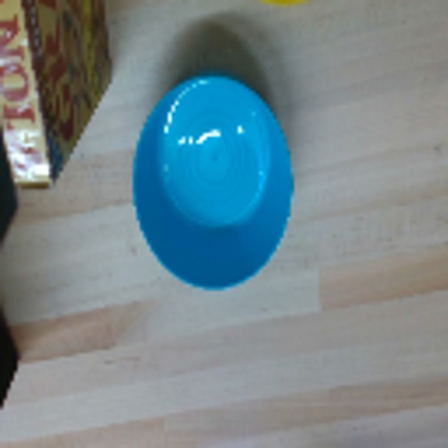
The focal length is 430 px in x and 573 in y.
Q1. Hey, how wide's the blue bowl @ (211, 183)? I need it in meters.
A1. ~0.119 m

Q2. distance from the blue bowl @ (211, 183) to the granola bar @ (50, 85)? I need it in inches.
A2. ~5.9 in

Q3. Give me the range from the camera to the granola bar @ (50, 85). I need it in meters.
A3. ~0.229 m

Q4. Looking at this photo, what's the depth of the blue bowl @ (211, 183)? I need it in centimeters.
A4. ~35.3 cm

